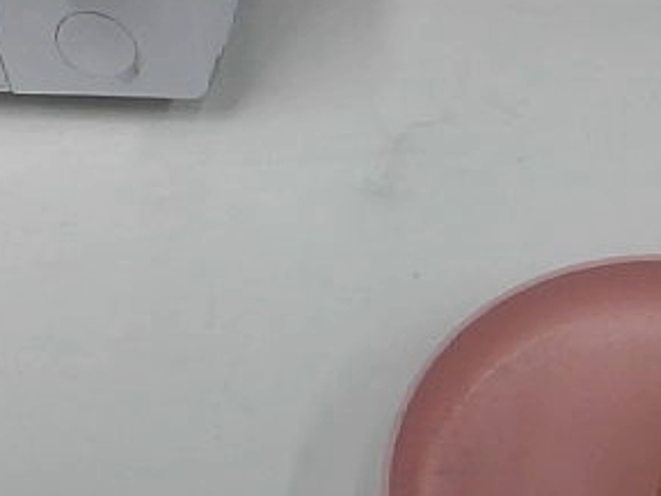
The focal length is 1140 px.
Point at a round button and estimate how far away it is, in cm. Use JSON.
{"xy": [92, 42], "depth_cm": 50.4}
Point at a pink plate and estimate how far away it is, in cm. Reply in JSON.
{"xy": [531, 433], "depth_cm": 41.3}
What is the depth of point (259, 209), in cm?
50.0
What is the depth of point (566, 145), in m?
0.519
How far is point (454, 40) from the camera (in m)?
0.572
